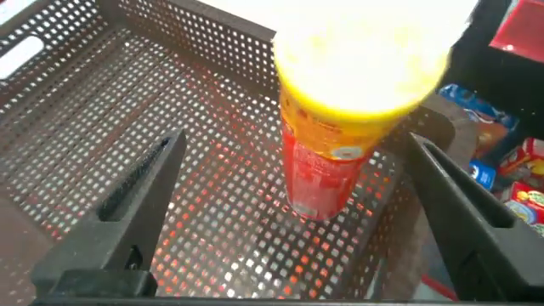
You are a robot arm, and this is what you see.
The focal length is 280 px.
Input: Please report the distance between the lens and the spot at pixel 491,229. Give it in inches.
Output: Somewhere near 3 inches.
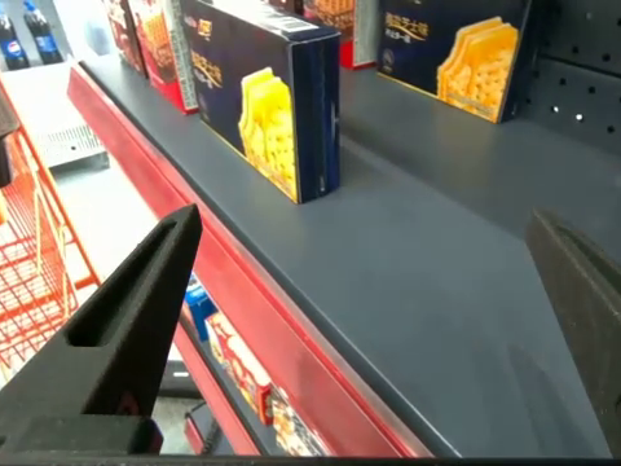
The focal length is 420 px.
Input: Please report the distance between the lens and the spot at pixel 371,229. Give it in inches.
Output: Somewhere near 11 inches.
